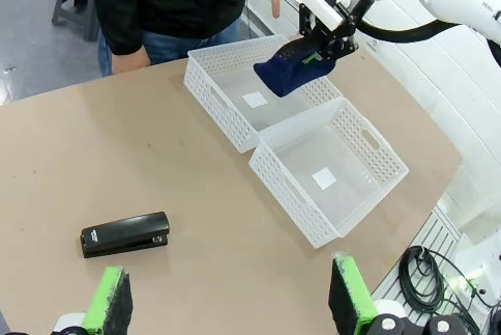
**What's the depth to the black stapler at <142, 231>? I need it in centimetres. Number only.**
47.0

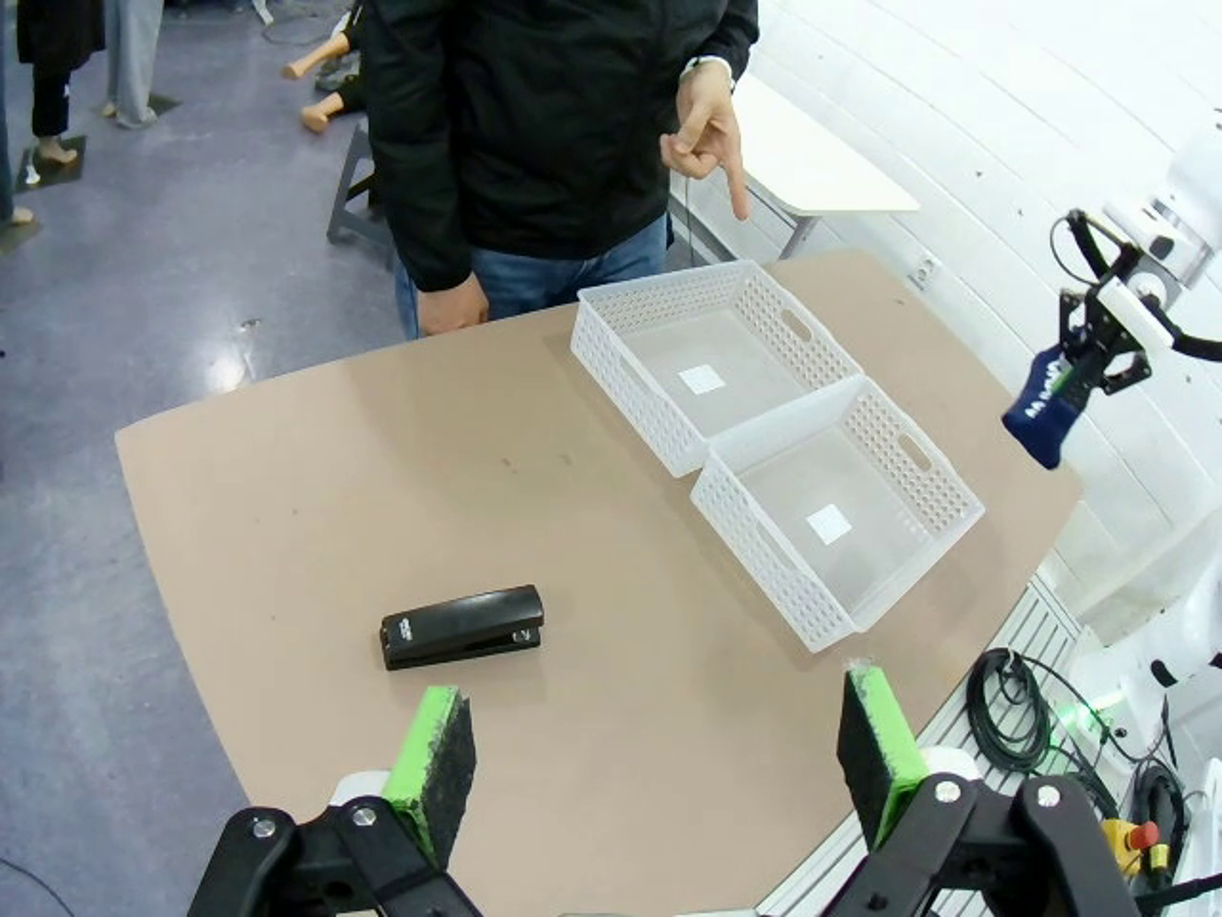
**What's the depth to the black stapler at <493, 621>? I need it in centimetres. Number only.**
47.0

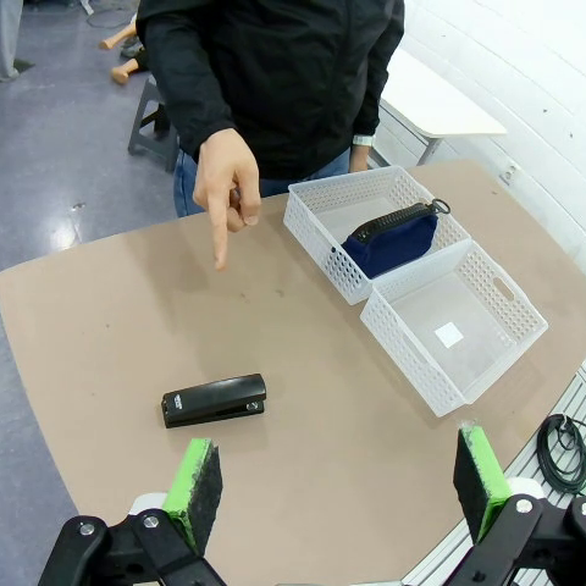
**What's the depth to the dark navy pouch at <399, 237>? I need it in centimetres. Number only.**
71.5

